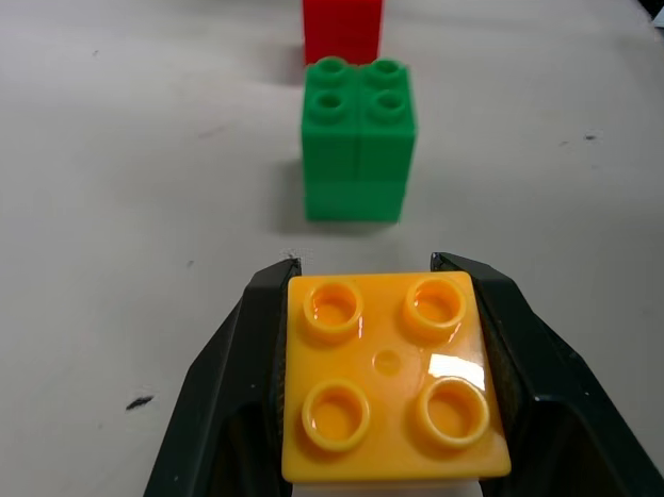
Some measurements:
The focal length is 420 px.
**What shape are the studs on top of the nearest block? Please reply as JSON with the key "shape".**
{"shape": "round"}

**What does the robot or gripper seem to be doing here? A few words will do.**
Picking up or moving toy blocks

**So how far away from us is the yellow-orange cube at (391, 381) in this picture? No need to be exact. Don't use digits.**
seven centimetres

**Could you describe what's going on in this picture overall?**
A dark two-fingered gripper holds a glossy yellow-orange toy block with four round studs on top. Beyond it, a green studded block stands on a pale, slightly marked surface, with part of a red block behind that.

